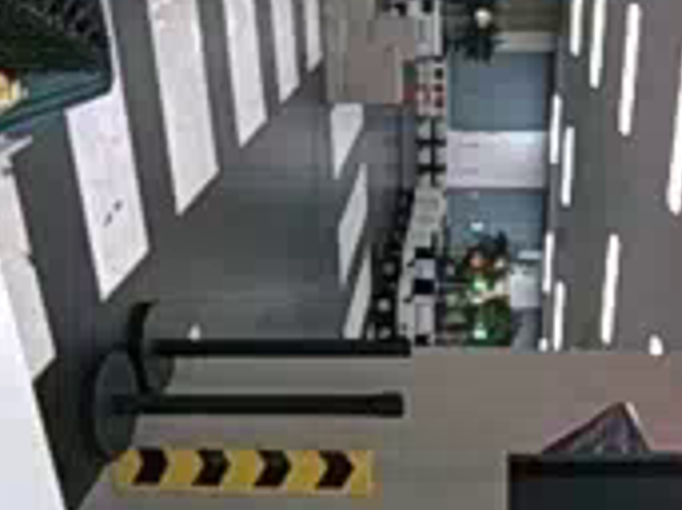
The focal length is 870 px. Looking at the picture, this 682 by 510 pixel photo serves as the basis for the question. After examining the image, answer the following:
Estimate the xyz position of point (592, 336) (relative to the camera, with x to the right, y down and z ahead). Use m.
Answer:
(3.019, 0.978, 10.092)

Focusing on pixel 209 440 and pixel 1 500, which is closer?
pixel 1 500

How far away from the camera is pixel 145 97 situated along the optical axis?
2986mm

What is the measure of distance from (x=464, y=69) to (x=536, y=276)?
11.691ft

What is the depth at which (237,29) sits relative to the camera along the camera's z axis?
4.141m

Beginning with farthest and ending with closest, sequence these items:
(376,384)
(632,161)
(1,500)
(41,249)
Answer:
(632,161) > (376,384) > (41,249) > (1,500)

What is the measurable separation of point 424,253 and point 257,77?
6436 mm

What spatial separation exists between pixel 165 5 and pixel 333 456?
1705 mm

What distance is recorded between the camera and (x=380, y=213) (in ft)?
34.062

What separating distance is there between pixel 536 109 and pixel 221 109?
36.229 ft

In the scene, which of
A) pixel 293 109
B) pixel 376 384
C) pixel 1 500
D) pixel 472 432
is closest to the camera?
pixel 1 500

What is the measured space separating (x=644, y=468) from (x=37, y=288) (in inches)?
60.19

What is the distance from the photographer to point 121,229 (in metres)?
2.772

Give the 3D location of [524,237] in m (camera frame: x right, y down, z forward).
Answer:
(3.130, -0.302, 14.508)

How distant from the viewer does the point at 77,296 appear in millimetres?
2475

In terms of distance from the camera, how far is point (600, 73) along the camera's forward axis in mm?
10254

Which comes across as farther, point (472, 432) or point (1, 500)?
point (472, 432)

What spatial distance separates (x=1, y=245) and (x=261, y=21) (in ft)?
8.954

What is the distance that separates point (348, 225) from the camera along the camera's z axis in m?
7.644

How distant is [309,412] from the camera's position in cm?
250.7

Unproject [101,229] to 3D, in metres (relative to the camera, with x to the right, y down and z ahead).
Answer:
(-0.694, -0.072, 2.641)

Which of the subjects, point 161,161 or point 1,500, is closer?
point 1,500

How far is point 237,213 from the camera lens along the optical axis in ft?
13.553
